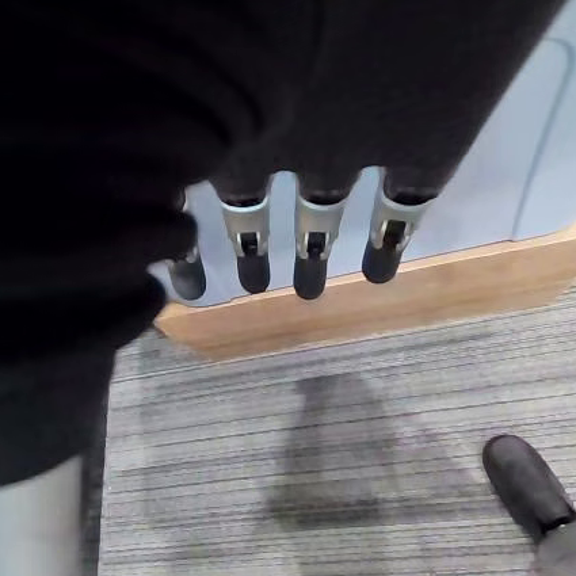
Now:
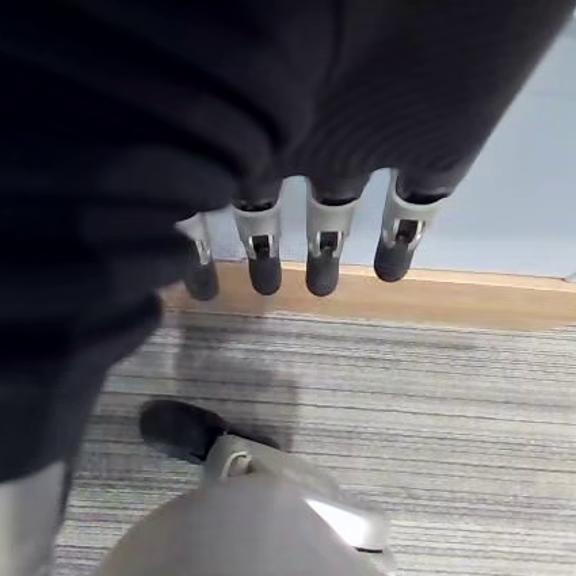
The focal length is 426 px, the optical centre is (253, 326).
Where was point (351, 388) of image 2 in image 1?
[378, 397]
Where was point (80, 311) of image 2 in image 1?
on the gripper
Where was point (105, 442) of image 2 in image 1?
[174, 486]
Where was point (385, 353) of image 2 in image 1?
[404, 359]
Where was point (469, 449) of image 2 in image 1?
[514, 434]
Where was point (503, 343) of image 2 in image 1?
[521, 324]
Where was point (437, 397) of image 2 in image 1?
[465, 390]
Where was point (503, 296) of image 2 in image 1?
[464, 274]
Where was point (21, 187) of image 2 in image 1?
on the gripper
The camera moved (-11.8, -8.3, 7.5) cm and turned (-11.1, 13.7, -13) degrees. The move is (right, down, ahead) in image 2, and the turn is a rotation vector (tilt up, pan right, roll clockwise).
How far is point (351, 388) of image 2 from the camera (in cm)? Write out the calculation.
Same point in image 1: (378, 397)
Lens distortion: small
Corrected for the turn = (378, 397) rotated by (11.1, -13.7, 13) degrees = (263, 327)
Shift in x = 263 - 351 = -88 px
Pixels from centre = 263 - 253 = 10 px
Depth = (focal length * move right - pixels from centre * move ahead) / shift = (426 * (-11.8) - 10 * 7.5) / (-88) = (-5026.8 - 75) / (-88) = -5101.8 / (-88) = 58.0 cm
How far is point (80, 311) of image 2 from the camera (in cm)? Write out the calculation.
Same point in image 1: it moves with the camera, so can't triangulate
Depth by eye: about 5.8 cm
